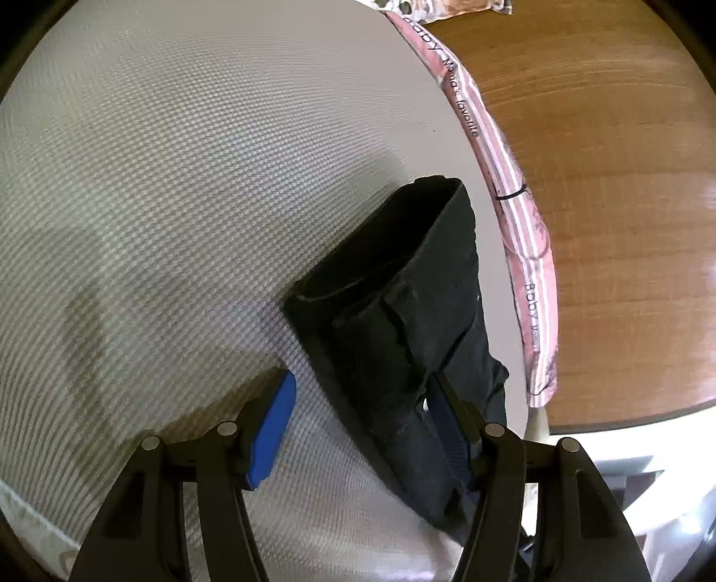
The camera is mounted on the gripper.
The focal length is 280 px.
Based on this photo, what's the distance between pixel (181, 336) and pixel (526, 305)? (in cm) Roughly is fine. 62 cm
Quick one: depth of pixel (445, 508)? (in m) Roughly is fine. 0.20 m
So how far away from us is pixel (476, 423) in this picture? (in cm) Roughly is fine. 8 cm
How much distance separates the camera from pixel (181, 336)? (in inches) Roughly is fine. 3 in
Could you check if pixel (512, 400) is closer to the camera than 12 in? No
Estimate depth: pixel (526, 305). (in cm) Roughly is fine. 53 cm
